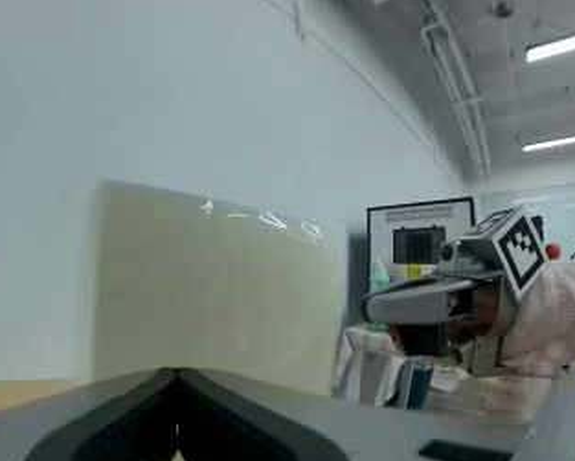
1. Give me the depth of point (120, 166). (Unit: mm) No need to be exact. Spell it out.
five hundred twenty-one millimetres
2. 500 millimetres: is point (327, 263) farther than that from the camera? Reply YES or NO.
NO
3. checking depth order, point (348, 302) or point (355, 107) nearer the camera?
point (348, 302)
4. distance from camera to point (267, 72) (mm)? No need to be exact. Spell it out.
nine hundred fifty-nine millimetres
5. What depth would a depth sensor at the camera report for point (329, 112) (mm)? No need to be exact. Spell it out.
one thousand two hundred ninety millimetres
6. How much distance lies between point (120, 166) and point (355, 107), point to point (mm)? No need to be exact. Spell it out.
one thousand three hundred seventy-two millimetres
